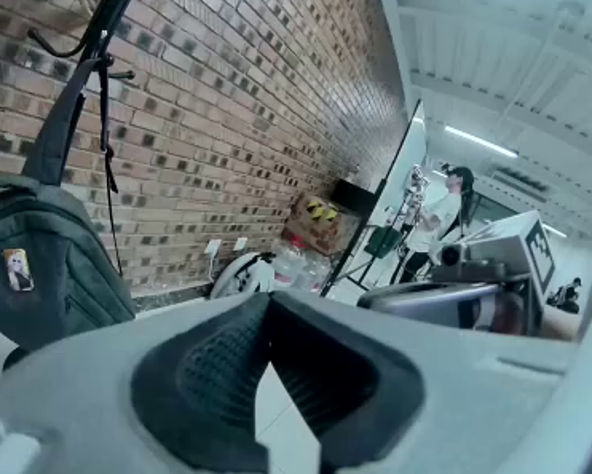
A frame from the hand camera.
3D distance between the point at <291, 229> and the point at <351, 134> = 1.04 m.
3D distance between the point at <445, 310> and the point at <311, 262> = 1.52 m.
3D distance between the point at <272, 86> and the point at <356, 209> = 1.48 m.
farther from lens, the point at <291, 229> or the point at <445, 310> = The point at <291, 229>.
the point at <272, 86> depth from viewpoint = 0.99 m.
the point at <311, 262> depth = 1.67 m.
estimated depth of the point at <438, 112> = 3.62 m.
